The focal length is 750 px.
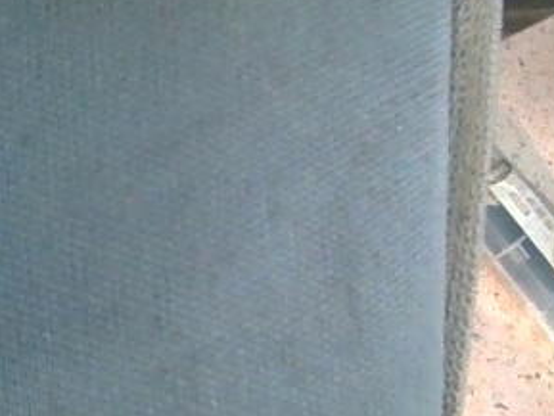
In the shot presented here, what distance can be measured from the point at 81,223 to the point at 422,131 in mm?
27

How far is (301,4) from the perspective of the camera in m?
0.057

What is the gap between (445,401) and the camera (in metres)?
0.068

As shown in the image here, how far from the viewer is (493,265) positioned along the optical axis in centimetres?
36.9

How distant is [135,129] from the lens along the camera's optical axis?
0.054 metres

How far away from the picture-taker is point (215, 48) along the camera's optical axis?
0.055m

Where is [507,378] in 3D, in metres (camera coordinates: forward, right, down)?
(0.343, 0.099, 0.075)

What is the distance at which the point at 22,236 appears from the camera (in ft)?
0.170

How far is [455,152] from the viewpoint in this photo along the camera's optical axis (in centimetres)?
6.3

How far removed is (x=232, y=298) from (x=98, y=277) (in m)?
0.010

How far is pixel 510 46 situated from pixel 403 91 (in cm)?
40.9

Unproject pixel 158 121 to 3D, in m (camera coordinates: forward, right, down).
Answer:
(0.054, -0.009, -0.006)

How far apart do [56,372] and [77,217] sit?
0.012 meters

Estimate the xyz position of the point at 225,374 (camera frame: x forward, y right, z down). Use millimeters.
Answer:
(58, -4, 13)

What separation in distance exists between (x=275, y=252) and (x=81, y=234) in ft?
0.049

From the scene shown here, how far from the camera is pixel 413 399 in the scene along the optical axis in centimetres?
6.4

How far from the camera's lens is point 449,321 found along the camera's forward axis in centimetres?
6.7
